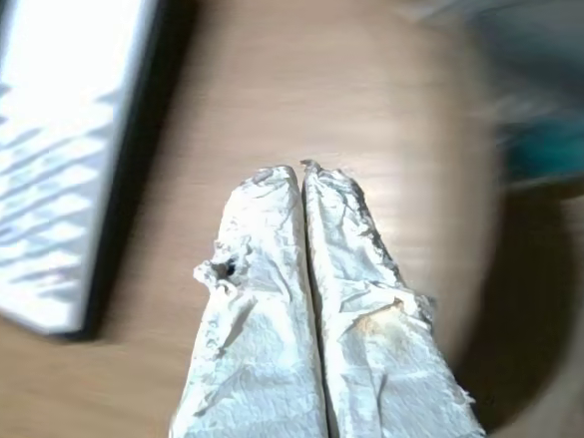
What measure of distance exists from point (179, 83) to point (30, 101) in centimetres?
7.2

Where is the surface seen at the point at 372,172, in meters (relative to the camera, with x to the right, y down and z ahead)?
(0.034, -0.020, 0.284)

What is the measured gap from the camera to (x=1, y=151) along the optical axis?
309mm

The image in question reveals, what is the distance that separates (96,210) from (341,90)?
0.125 meters

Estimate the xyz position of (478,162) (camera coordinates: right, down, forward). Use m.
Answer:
(0.074, -0.023, 0.267)

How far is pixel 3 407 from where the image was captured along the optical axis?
14.81 inches

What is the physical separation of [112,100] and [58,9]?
0.160ft

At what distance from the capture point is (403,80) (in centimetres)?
28.0

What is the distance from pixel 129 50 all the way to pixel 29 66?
5.4 centimetres

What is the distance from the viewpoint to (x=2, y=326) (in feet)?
1.258

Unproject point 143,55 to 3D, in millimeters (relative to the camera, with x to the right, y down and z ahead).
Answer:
(-67, -73, 285)

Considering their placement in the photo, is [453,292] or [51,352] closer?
[453,292]

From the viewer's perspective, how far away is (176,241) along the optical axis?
320 mm

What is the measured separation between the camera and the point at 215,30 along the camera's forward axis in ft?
0.990

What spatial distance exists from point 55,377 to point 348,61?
0.241m

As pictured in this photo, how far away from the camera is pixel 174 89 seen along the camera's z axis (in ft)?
1.009

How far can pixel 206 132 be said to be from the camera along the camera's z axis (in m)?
0.310

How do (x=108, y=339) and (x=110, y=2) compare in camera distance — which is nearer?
(x=110, y=2)

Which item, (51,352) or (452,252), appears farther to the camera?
(51,352)

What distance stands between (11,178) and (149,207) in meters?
0.069

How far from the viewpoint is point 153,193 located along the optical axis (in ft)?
1.039
